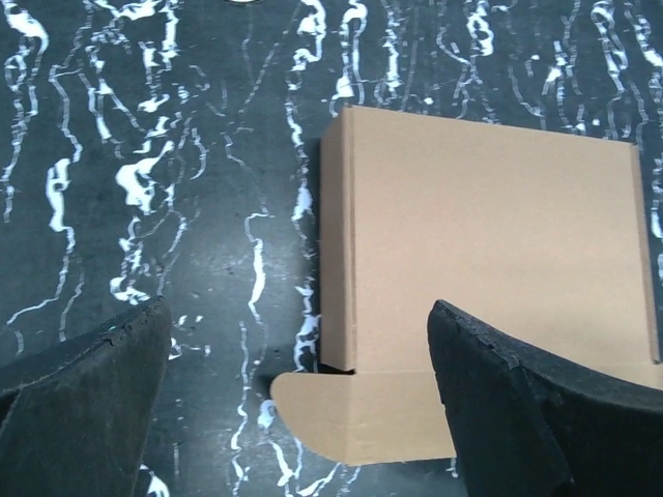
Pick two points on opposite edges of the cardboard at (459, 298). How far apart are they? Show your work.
Real size: about 26.9 cm
Opposite edges: (320, 280), (654, 325)
Size in the image = sqrt((654 - 320)^2 + (325 - 280)^2) = 337 px
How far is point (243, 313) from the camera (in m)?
0.334
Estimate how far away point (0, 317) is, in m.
0.293
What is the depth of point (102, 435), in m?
0.098
